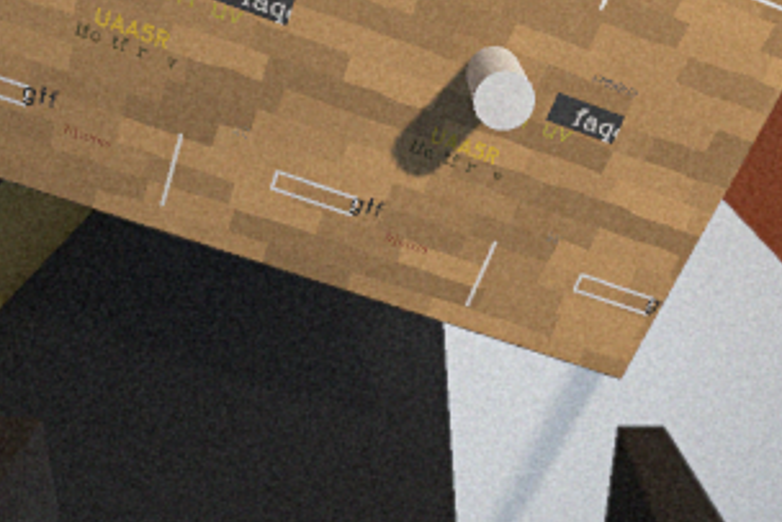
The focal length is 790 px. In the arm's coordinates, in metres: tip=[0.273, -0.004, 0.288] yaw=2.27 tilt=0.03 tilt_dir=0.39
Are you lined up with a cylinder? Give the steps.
Cylinder: at (500, 88)
Spot straight below the gripper: (390, 51)
Offset right in the image ≈ 0.049 m
Offset up in the image ≈ -0.005 m
Image right, in the arm's axes = (cos(yaw), sin(yaw)) = (cos(2.27), sin(2.27)) = (-0.644, 0.765)
Image up, in the arm's axes = (-sin(yaw), cos(yaw)) = (-0.765, -0.644)
Move = offset right × image right + offset up × image up = 0.049 × (-0.644, 0.765) + (-0.005) × (-0.765, -0.644) = (-0.028, 0.041) m
New position = tip + move = (0.273, -0.004) + (-0.028, 0.041) = (0.245, 0.037) m
Length of the move = √((-0.028)² + 0.041²) = 0.050 m
Lined up (within 0.02 m)? 0.050 ≥ 0.02, so no
